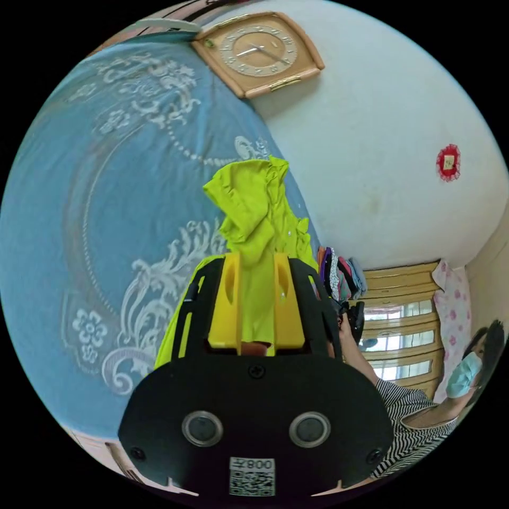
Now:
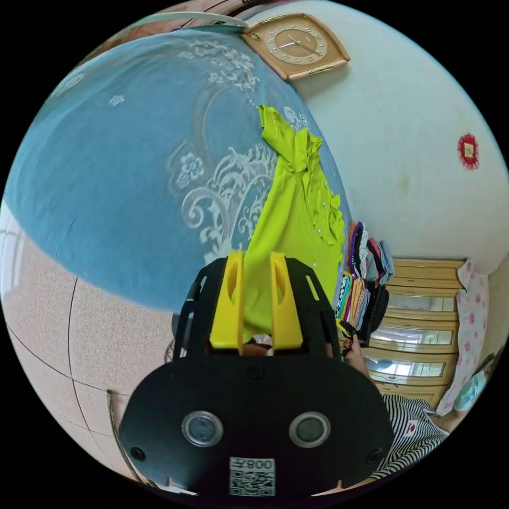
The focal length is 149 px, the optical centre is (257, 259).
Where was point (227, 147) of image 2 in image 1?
[130, 264]
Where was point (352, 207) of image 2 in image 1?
[320, 233]
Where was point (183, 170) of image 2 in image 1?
[83, 341]
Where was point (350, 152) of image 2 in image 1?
[317, 178]
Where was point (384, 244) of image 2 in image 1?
[353, 260]
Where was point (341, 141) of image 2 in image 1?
[307, 167]
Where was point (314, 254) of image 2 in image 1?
hidden
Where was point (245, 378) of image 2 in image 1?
on the gripper
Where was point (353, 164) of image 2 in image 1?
[320, 191]
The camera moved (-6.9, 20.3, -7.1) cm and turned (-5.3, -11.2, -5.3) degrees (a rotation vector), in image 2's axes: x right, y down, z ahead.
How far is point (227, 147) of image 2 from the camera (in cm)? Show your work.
Same point in image 1: (130, 264)
Lens distortion: too large to triangulate
Depth ≈ 24.8 cm
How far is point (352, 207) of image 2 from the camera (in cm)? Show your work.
Same point in image 1: (320, 233)
Lens distortion: too large to triangulate
Depth ≈ 122.9 cm
